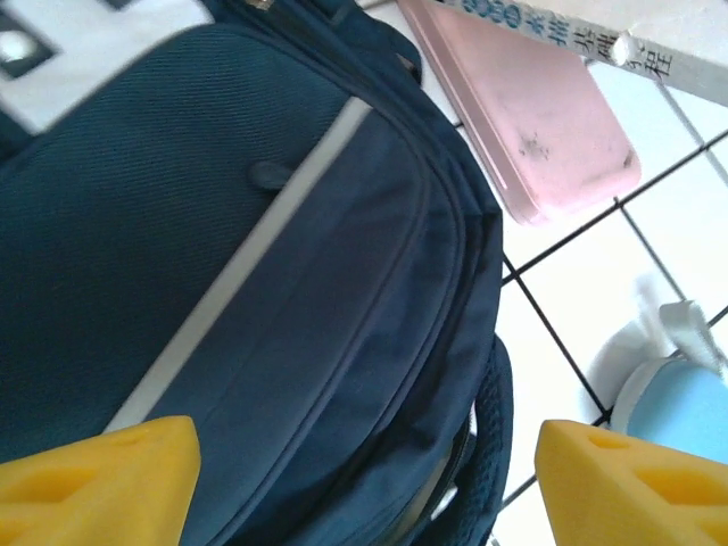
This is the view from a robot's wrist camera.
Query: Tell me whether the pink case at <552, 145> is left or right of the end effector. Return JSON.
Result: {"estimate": "right"}
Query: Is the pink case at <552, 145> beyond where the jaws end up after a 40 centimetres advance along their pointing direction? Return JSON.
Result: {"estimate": false}
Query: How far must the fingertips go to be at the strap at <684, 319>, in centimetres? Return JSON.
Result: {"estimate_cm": 25.4}
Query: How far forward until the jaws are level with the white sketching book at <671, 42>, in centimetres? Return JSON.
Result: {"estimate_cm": 8.7}
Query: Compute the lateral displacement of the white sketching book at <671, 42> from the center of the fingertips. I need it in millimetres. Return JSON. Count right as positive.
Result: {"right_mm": 94}
